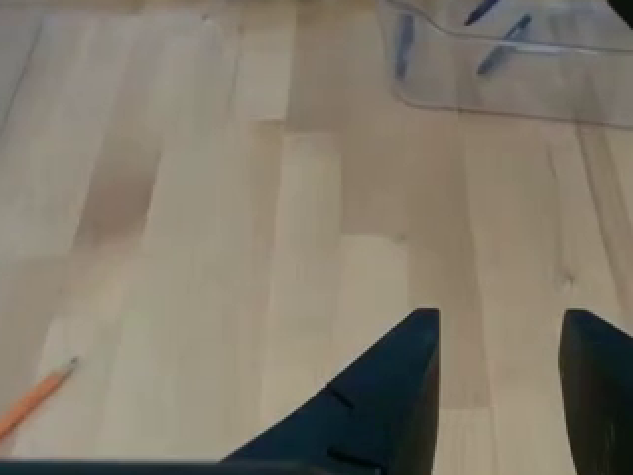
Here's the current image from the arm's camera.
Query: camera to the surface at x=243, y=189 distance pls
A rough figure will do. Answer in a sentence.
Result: The estimated depth of the surface at x=243, y=189 from the camera is 0.51 m.
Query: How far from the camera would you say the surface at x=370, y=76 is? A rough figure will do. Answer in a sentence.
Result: The distance between the camera and the surface at x=370, y=76 comes out to 0.56 m.
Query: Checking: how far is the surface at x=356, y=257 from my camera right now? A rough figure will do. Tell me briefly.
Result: The surface at x=356, y=257 sits 0.46 m from the camera.
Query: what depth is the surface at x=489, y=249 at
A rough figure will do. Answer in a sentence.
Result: From the viewpoint of this photo, the surface at x=489, y=249 is 0.45 m away.
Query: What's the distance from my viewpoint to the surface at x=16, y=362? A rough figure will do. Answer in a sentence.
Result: The distance between the lens and the surface at x=16, y=362 is 0.45 m.
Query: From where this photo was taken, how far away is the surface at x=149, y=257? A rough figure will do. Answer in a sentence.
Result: The surface at x=149, y=257 has a depth from the camera of 0.48 m.
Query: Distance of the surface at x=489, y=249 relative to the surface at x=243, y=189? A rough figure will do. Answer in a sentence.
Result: The estimated distance from the surface at x=489, y=249 to the surface at x=243, y=189 is 0.19 m.
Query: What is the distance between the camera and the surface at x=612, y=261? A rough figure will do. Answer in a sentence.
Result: From the viewpoint of this photo, the surface at x=612, y=261 is 0.43 m away.
